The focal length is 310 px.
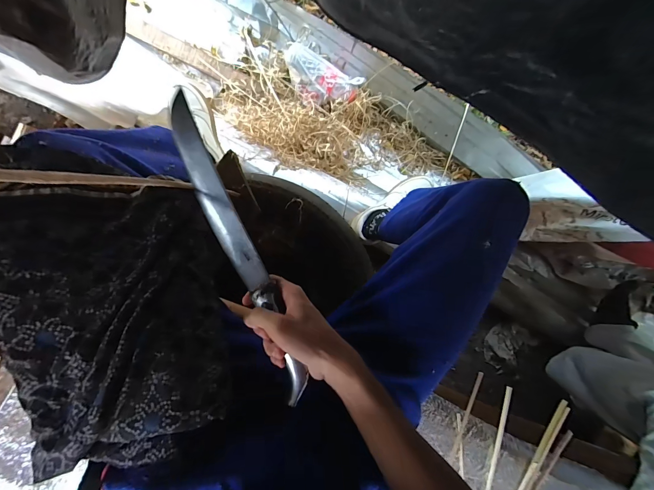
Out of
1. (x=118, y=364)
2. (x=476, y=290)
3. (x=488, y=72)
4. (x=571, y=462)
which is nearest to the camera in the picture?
(x=118, y=364)

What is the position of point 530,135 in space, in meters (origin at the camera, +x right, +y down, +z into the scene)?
(0.362, -0.195, 0.556)

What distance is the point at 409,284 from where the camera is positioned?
40.8cm

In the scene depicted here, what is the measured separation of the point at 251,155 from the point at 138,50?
0.44 m

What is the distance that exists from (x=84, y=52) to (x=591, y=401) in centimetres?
137.1

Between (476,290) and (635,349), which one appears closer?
(476,290)

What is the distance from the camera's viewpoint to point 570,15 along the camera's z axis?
350 millimetres

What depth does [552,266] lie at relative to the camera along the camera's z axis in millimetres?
958

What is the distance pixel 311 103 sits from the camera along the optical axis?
931 millimetres

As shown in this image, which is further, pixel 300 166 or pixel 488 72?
pixel 300 166

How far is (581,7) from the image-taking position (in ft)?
1.11

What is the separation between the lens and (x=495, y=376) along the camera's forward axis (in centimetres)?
101.2

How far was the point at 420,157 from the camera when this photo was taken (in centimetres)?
102.0

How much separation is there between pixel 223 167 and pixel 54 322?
0.35m

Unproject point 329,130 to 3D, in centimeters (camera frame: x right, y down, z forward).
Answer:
(0.7, -33.8, 92.2)

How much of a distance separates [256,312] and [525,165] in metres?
0.91

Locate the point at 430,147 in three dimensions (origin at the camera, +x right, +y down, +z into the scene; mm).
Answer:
(342, -322, 1031)

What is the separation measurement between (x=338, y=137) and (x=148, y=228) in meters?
0.70

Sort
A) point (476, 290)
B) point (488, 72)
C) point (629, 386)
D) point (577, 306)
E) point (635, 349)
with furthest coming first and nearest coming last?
point (577, 306) > point (635, 349) > point (629, 386) > point (488, 72) > point (476, 290)

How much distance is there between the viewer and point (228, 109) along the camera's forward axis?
3.122 feet

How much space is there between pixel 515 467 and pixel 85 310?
655 millimetres

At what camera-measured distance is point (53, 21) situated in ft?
1.69

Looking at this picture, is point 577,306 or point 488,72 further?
point 577,306
